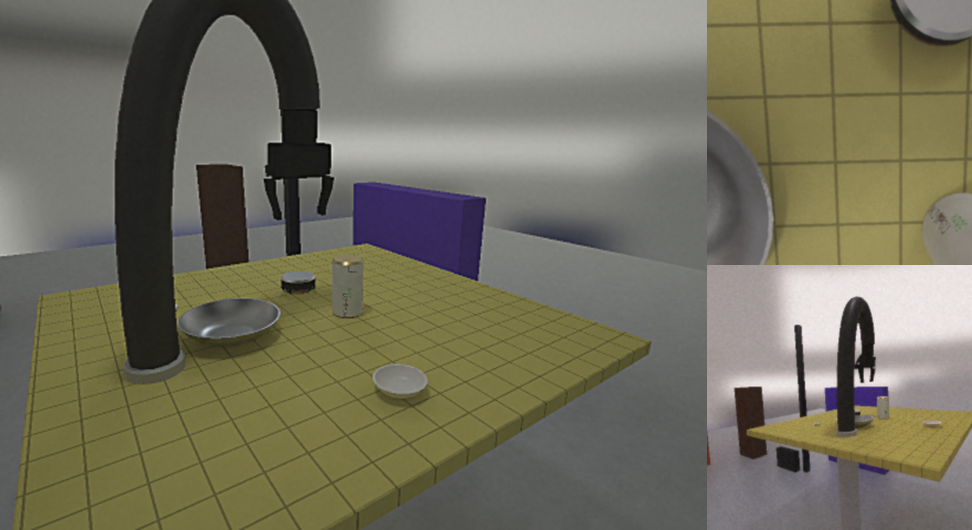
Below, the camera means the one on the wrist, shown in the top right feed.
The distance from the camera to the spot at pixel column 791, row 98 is 28.5 centimetres.
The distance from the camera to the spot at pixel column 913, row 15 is 24.2 centimetres.
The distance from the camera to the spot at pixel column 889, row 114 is 28.2 centimetres.
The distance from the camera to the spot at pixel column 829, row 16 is 27.9 centimetres.
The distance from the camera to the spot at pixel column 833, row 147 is 28.6 centimetres.
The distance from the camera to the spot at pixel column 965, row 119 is 27.9 centimetres.
